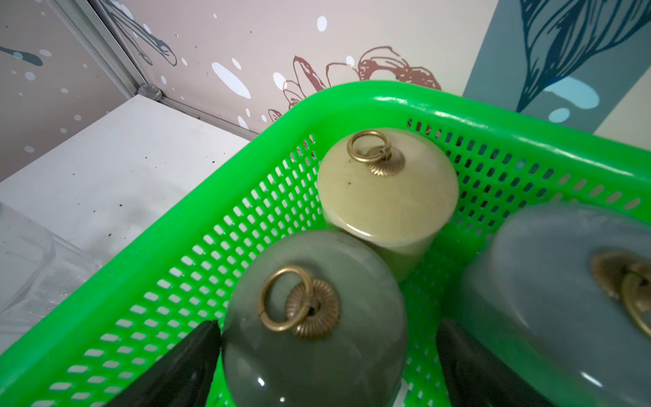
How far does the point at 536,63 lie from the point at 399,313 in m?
0.173

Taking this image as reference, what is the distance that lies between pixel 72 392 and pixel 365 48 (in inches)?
10.54

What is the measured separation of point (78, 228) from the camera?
25.5cm

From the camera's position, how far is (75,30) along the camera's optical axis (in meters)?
0.358

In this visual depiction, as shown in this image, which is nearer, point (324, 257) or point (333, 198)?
point (324, 257)

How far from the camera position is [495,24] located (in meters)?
0.145

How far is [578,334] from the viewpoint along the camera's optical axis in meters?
0.082

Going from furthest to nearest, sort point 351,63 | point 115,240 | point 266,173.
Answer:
point 115,240
point 351,63
point 266,173

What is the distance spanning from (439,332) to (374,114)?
5.22 inches

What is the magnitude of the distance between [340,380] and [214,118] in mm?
399

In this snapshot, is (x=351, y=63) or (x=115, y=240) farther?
(x=115, y=240)

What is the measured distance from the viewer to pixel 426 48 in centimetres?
17.3

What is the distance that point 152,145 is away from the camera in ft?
1.059

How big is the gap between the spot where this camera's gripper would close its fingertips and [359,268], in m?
0.028

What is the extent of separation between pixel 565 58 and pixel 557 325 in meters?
0.149

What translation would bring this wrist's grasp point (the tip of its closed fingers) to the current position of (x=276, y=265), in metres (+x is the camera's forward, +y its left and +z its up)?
(0.009, 0.023, 0.023)

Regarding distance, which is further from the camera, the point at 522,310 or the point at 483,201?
the point at 483,201

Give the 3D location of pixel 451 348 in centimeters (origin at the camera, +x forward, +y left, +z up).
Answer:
(8.4, -4.6, -5.0)

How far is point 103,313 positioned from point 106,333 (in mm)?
19

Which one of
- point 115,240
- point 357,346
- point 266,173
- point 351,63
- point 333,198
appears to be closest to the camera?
point 357,346

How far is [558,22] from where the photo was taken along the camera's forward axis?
131 millimetres

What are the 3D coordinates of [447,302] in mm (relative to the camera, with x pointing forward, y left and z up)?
(164, -87, -67)

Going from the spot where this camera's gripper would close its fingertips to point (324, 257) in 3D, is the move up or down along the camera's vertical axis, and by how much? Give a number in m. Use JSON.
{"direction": "up", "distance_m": 0.027}

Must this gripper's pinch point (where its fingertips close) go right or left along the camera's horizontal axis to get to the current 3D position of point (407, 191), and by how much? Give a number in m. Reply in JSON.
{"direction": "right", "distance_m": 0.041}

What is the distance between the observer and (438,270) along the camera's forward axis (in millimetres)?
185

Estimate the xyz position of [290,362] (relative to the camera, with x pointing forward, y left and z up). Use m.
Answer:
(0.082, 0.013, -0.054)

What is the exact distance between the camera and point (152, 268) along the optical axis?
0.369 feet
